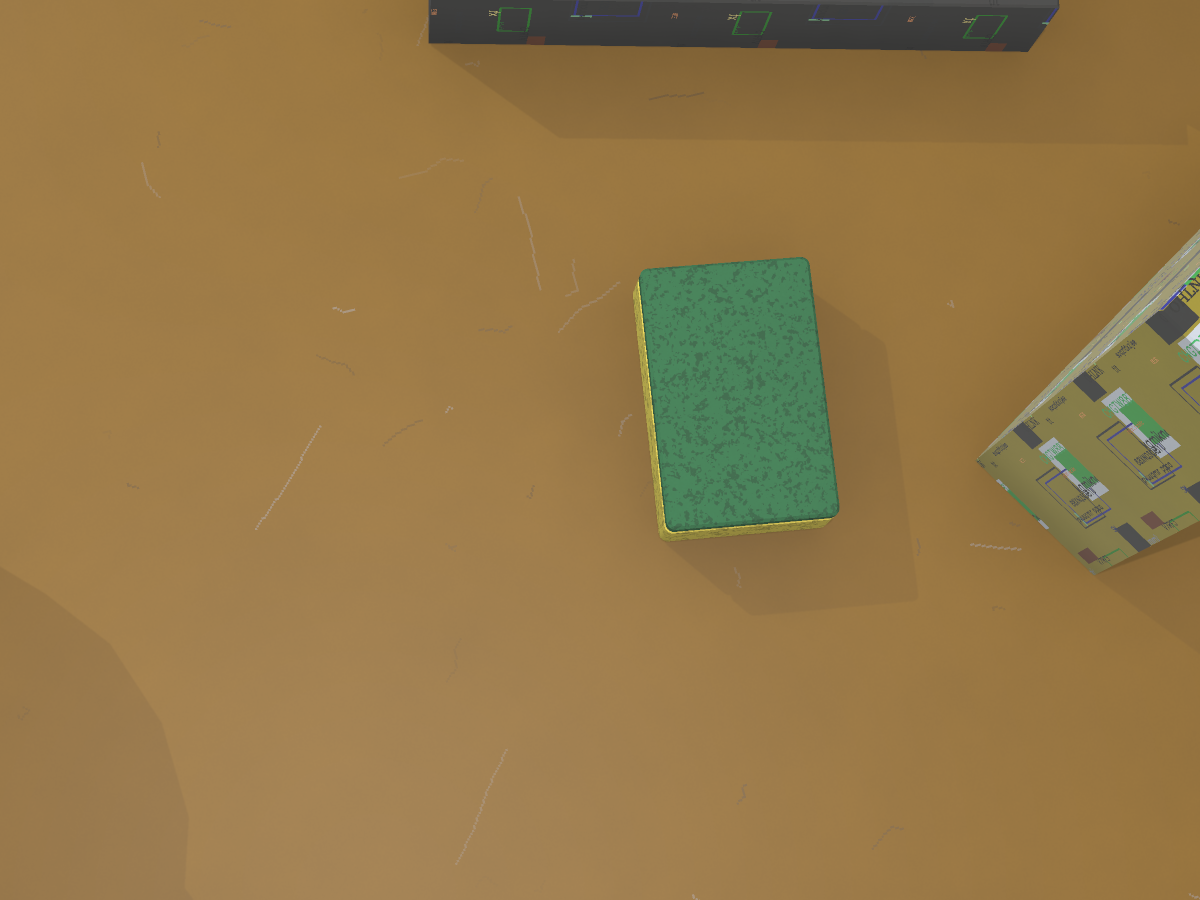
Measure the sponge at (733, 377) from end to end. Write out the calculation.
Actual span ≈ 9.2 cm
Endpoints: (721, 263), (750, 533)
Apparent span = sqrt((750 - 721)^2 + (533 - 263)^2) = 272 px
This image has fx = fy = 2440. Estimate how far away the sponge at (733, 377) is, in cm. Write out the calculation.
Distance = focal length * actual span / apparent span = 2440 * 9.2 / 272 = 82.5 cm
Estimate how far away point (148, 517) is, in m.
0.82
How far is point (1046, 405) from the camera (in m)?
0.76
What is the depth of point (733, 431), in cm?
81.9
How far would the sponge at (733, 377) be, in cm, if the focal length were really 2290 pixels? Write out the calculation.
Distance = focal length * actual span / apparent span = 2290 * 9.2 / 272 = 77.5 cm
